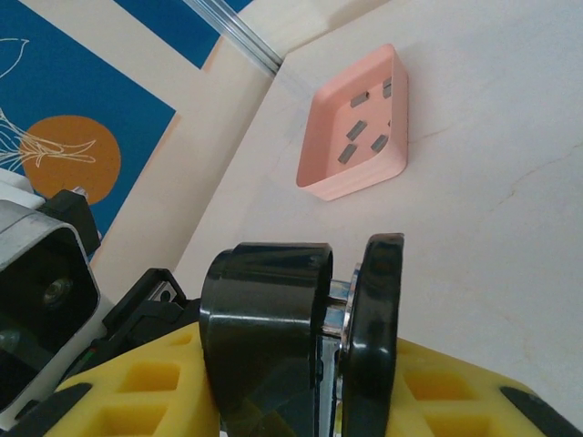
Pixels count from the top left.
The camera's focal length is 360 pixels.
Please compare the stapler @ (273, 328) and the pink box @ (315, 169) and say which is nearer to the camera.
I'd say the stapler.
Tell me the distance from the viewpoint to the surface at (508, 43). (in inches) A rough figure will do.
14 inches from the camera.
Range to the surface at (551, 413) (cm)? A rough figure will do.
6 centimeters or so.
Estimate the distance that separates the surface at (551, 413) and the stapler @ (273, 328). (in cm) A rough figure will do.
Close to 5 centimeters.
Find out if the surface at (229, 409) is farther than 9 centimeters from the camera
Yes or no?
No
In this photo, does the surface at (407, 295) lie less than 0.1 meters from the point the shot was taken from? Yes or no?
No
